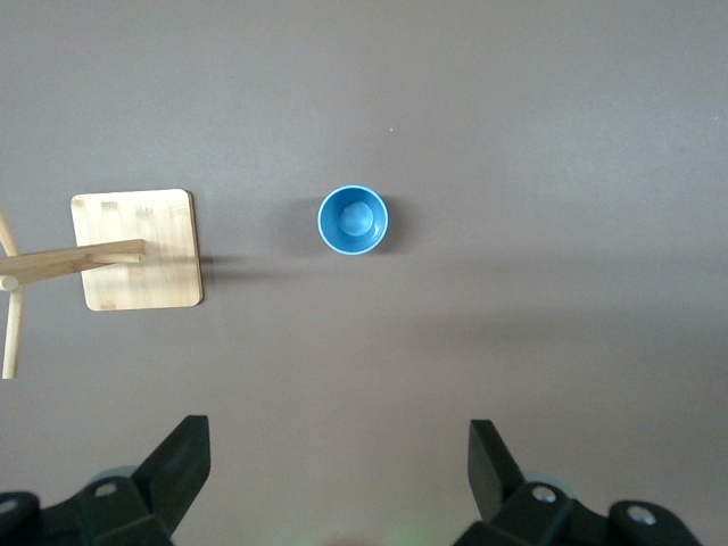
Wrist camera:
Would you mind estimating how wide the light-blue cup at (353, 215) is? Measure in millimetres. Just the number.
85
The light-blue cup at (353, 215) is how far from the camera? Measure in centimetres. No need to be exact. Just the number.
59
